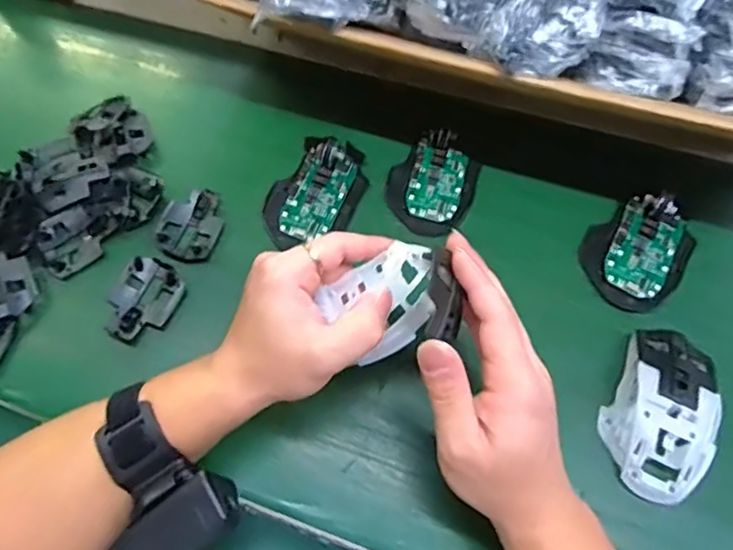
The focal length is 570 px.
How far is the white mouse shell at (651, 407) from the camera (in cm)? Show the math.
Edges: (659, 330), (659, 505)
Real span ≈ 11.9 cm
Span in the image = 505 − 330 = 175 px
Depth = focal length × real span / span in the image = 570 × 11.9 / 175 = 38.8 cm
